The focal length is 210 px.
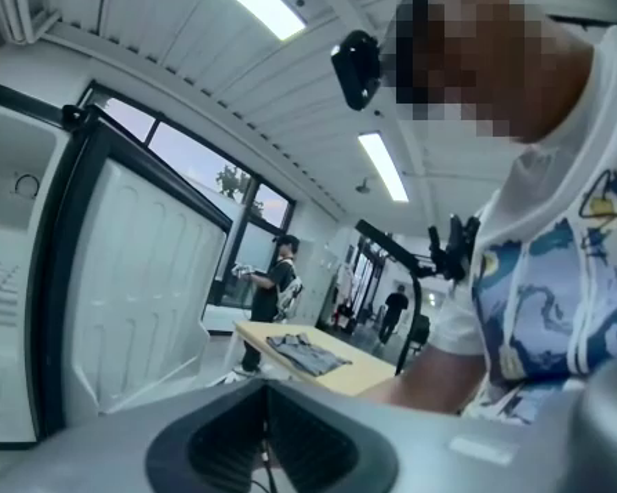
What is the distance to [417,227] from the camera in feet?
11.960

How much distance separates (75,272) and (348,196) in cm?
366.9

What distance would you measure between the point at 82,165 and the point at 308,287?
309.9 centimetres

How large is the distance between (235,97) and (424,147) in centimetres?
191.3

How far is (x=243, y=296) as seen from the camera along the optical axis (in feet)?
9.728

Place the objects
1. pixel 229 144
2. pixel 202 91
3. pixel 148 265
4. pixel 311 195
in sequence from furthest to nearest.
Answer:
pixel 311 195 > pixel 229 144 > pixel 202 91 > pixel 148 265

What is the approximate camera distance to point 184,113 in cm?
190.4

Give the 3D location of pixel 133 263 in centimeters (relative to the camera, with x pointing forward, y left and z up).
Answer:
(20.8, 22.1, -1.4)

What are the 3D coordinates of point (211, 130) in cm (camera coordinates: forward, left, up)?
(218.5, 105.5, 141.0)

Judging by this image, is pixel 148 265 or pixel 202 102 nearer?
pixel 148 265

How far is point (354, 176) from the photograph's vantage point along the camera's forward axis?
2.923 m

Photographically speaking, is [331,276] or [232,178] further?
[331,276]

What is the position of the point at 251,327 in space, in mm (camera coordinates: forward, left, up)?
(1125, 321, -476)

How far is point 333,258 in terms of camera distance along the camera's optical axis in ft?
11.721

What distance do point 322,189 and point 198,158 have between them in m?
2.028

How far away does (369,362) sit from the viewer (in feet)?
3.820

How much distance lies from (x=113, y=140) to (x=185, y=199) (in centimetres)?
16.3

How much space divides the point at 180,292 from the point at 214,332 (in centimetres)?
243.5

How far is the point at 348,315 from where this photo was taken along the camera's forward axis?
12.683ft

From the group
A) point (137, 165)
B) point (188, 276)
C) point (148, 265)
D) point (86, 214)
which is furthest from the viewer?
point (188, 276)

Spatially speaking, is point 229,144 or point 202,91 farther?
point 229,144

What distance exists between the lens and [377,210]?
3.669 metres

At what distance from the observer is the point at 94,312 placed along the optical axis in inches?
5.73
